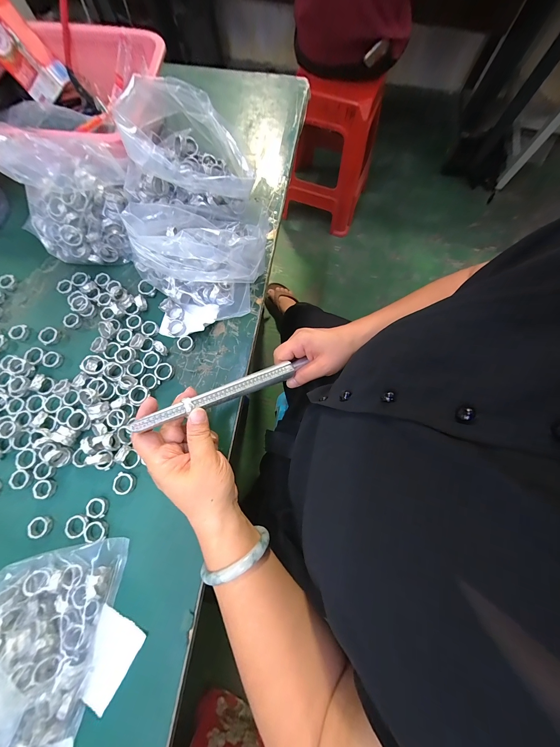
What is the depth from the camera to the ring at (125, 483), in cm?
28.9
